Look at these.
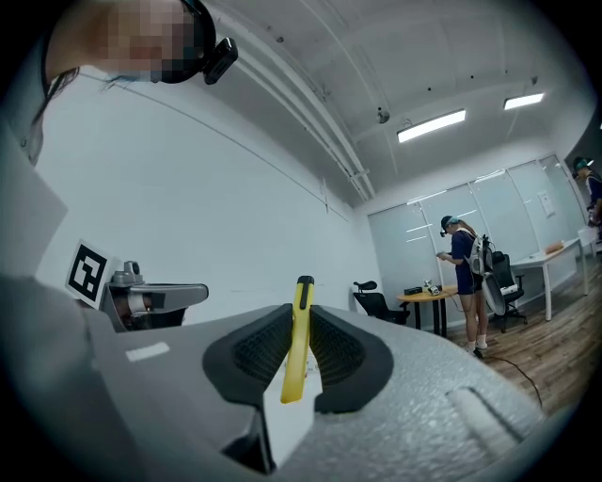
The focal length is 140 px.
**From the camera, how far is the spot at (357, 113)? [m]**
1.88

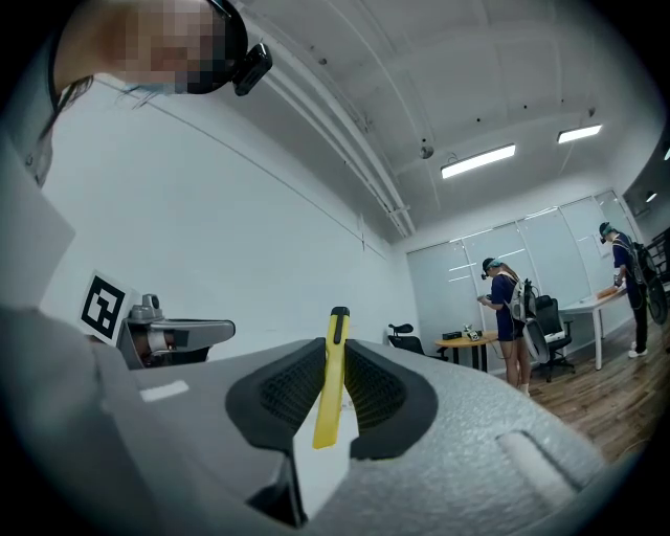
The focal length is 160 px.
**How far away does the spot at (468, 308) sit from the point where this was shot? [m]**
2.06

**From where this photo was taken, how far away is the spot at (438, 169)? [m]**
2.27

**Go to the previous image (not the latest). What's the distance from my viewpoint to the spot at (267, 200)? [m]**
1.10

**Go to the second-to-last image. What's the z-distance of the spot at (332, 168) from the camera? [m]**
2.72

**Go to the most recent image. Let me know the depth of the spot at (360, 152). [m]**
1.49

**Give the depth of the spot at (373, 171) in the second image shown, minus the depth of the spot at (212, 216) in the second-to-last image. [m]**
1.02

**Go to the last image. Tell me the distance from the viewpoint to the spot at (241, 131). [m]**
0.91

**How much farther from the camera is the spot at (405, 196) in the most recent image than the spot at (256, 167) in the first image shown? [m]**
1.89

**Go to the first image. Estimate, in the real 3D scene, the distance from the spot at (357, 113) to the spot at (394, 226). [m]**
2.17

